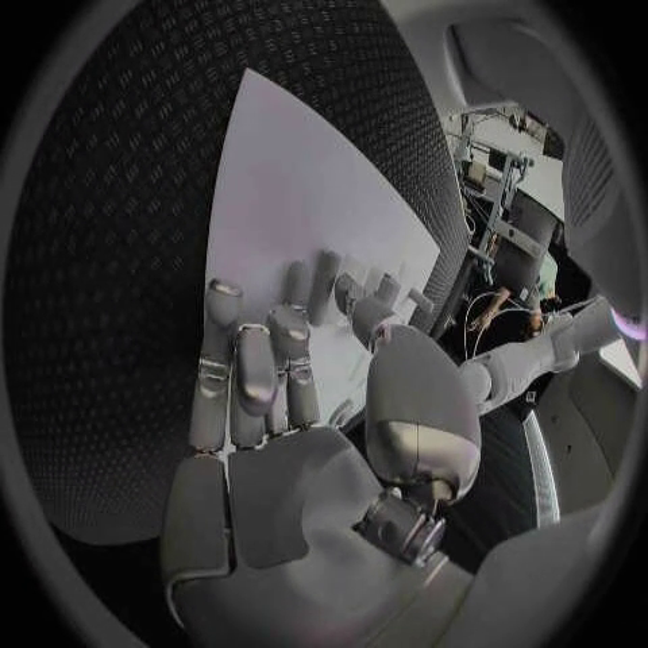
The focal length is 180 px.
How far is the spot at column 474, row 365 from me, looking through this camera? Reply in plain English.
From the viewpoint of this photo, the spot at column 474, row 365 is 32.5 centimetres away.
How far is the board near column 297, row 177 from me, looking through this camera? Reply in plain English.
From the viewpoint of this photo, the board near column 297, row 177 is 9.5 centimetres away.
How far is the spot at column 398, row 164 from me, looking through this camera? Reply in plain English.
From the viewpoint of this photo, the spot at column 398, row 164 is 13.9 centimetres away.
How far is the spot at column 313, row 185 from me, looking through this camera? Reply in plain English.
From the viewpoint of this photo, the spot at column 313, row 185 is 10.3 centimetres away.
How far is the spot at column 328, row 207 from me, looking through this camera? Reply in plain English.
From the viewpoint of this photo, the spot at column 328, row 207 is 11.8 centimetres away.
